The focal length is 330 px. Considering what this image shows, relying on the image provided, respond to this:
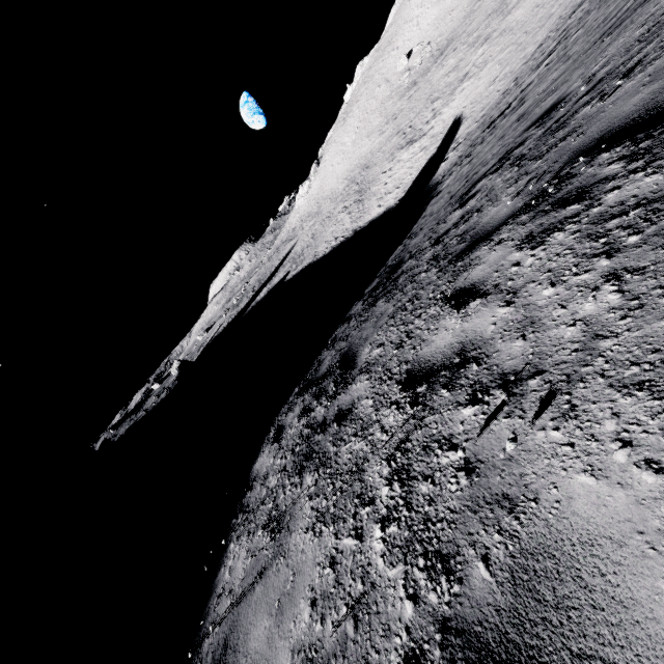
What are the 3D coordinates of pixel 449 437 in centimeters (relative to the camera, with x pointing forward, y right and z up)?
(230, 82, -73)

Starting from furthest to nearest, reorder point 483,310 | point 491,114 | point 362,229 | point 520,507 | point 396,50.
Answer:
point 396,50 > point 362,229 > point 491,114 > point 483,310 > point 520,507

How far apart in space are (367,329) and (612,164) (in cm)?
383

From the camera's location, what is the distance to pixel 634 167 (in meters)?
2.56

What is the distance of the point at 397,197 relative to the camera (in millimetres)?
31203

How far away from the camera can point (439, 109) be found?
33906 millimetres

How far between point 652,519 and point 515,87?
73.5 ft

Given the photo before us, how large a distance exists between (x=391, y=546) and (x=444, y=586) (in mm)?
500

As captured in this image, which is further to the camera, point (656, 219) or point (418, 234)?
point (418, 234)

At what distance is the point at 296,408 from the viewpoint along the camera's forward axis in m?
6.22

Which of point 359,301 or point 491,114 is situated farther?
point 491,114

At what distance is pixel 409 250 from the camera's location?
8.88 metres

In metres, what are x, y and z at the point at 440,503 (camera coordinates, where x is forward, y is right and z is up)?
(2.00, 0.65, -1.03)

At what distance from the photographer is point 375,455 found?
2.94 meters

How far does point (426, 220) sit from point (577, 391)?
35.0 ft

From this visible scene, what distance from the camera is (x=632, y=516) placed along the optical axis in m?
1.23

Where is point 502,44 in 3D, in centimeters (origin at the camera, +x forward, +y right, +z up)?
(2666, 1370, 2312)

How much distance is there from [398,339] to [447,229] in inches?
129

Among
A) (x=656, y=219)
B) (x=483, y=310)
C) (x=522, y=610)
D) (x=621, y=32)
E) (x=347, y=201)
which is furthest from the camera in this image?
(x=347, y=201)

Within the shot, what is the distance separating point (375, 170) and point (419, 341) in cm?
4570

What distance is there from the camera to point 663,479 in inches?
48.0

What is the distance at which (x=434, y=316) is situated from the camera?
12.4 ft

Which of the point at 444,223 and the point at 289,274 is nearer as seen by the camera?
the point at 444,223
